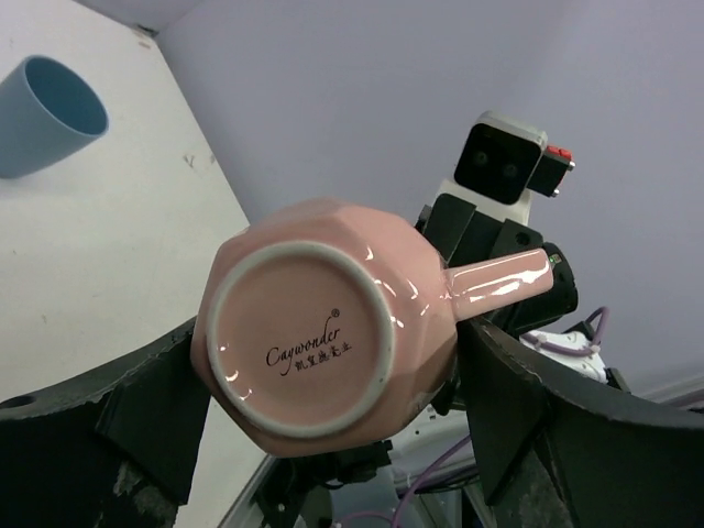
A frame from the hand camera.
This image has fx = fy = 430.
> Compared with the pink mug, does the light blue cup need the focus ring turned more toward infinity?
Yes
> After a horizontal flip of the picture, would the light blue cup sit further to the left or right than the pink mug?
Right
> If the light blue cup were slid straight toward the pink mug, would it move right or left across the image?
Right
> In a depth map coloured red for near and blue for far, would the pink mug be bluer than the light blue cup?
No
